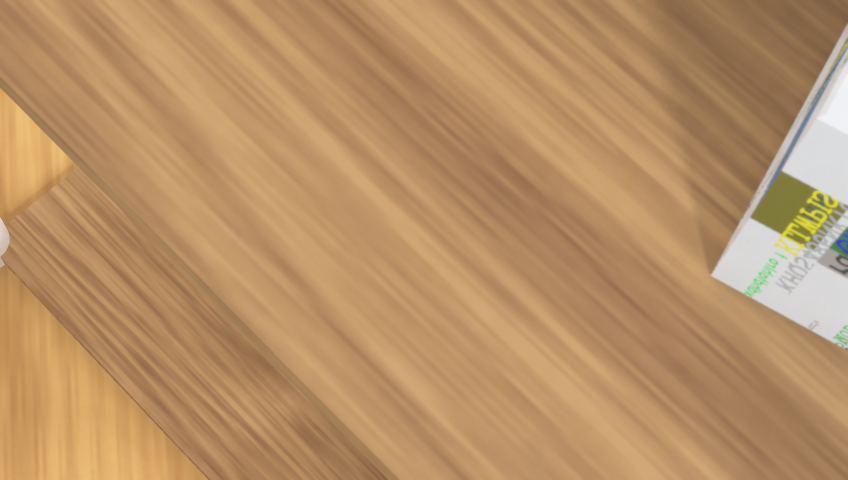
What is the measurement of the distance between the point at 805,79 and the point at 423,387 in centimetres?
10.1

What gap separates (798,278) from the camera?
234 millimetres

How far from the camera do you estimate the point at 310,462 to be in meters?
0.508

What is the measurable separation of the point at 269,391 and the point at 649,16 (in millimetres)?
286

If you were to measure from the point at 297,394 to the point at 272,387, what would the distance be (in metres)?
0.010

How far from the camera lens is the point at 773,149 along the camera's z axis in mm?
262

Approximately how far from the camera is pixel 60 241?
0.538 m

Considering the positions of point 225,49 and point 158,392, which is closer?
point 225,49

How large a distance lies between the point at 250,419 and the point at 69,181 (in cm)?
12.6

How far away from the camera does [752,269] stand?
9.44 inches

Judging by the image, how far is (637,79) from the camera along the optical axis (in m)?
0.267

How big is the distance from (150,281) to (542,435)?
0.323 metres

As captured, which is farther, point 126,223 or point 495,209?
point 126,223

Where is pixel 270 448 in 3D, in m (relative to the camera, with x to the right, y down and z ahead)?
(-0.058, 0.079, 0.509)

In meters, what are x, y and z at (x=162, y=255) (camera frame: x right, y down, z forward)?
(-0.105, 0.006, 0.538)

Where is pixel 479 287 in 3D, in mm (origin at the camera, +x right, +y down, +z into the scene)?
(10, 9, 248)

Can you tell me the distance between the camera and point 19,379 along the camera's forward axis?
52.4 centimetres

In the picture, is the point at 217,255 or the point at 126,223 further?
the point at 126,223

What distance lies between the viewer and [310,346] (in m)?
0.241

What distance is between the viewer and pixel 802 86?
26.8 cm
